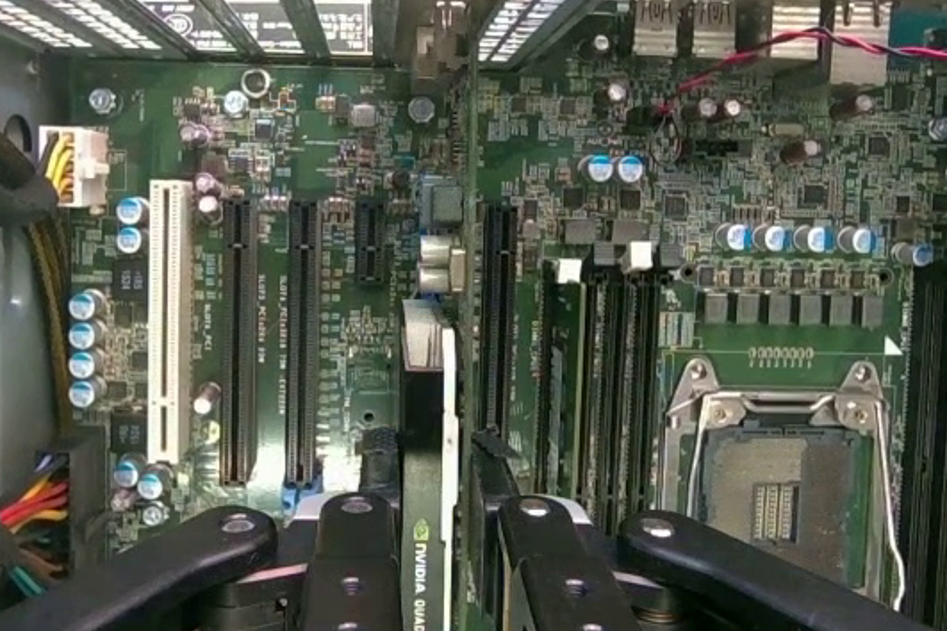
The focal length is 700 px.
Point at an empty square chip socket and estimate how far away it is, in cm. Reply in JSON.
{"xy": [774, 483], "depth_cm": 23.0}
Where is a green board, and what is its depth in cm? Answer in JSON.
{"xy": [346, 154], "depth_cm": 22.3}
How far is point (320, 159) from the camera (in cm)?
22.3
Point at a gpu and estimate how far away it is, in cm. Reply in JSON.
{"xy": [430, 403], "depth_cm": 13.6}
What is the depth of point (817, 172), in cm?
22.8
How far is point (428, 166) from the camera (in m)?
0.224
